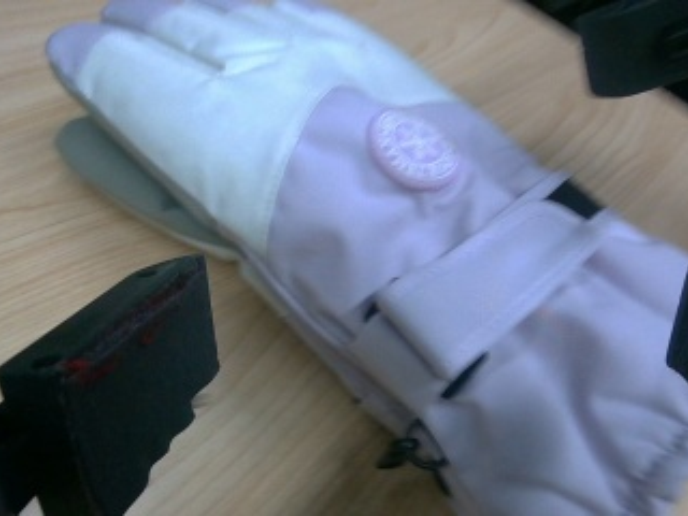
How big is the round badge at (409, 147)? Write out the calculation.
True span ≈ 3.0 cm
Edges: (378, 116), (446, 184)
Apparent span = √((446 − 378)² + (184 − 116)²) = 96 px
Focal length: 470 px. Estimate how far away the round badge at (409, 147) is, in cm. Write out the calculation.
Distance from the camera = focal length × true span / apparent span = 470 × 3.0 / 96 = 14.7 cm
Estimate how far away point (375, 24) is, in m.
0.328
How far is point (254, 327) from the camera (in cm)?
17.7
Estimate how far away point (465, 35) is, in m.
0.349
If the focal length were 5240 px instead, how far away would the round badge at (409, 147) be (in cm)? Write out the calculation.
Distance from the camera = focal length × true span / apparent span = 5240 × 3.0 / 96 = 163.8 cm
